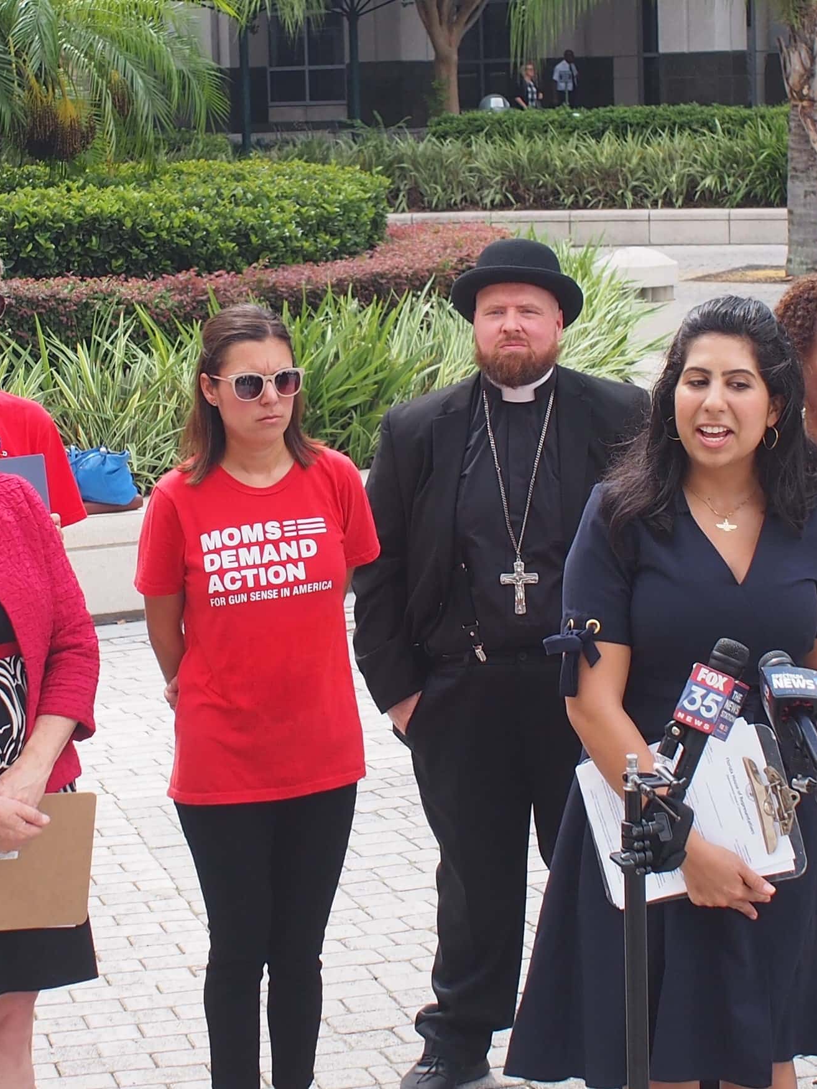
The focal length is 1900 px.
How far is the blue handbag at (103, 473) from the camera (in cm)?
860.9
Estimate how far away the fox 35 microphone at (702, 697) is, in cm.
298.8
